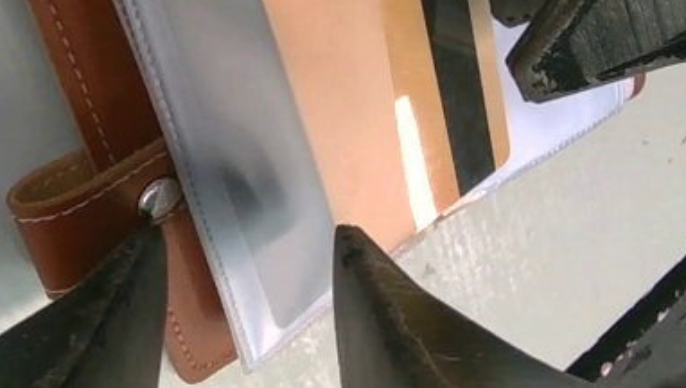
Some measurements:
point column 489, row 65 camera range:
0.18 metres.
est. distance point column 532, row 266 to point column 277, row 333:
0.11 metres.
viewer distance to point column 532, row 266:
0.25 metres.
